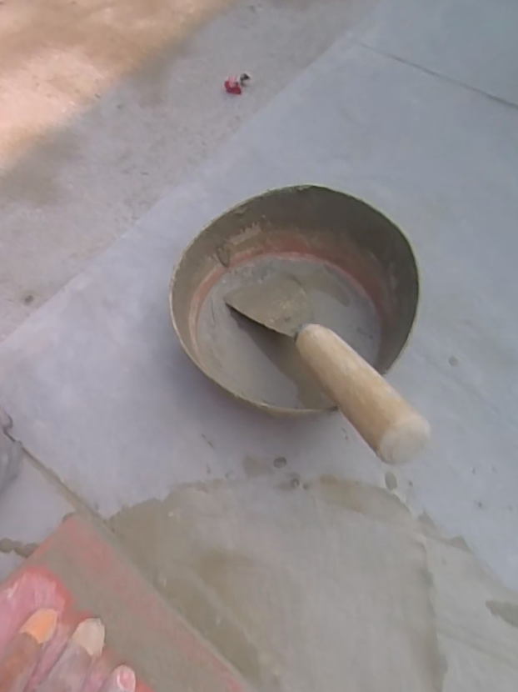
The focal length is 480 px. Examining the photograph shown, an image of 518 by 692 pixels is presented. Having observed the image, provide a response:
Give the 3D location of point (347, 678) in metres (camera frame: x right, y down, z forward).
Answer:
(0.056, 0.211, 0.306)

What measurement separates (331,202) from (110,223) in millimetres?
223

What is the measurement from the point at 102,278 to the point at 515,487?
389 millimetres

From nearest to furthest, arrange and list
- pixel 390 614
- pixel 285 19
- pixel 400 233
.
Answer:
pixel 390 614 < pixel 400 233 < pixel 285 19

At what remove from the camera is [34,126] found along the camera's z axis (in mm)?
565

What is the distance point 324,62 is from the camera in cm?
59.9

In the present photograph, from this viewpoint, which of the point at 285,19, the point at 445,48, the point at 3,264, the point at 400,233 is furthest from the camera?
the point at 285,19

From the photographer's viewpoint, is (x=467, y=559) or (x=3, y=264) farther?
(x=3, y=264)

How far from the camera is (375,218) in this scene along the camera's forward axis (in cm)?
39.1

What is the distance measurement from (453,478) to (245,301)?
21.9 cm

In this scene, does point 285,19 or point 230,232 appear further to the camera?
point 285,19

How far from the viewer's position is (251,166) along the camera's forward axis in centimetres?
51.3

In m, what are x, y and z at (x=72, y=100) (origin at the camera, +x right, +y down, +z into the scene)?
(-0.228, -0.300, 0.588)

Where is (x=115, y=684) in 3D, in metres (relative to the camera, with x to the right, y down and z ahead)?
(-0.080, 0.188, 0.267)

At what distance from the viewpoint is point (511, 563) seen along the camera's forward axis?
0.333 m

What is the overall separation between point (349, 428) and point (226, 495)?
0.109 metres

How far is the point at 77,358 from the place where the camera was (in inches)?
16.29

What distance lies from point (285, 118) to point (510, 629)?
52.5 cm

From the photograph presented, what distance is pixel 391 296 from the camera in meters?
0.396

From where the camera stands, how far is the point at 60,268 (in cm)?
45.9

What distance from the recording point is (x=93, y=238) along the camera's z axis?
1.551 feet

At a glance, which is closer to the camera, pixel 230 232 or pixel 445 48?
pixel 230 232

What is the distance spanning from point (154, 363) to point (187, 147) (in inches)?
10.54
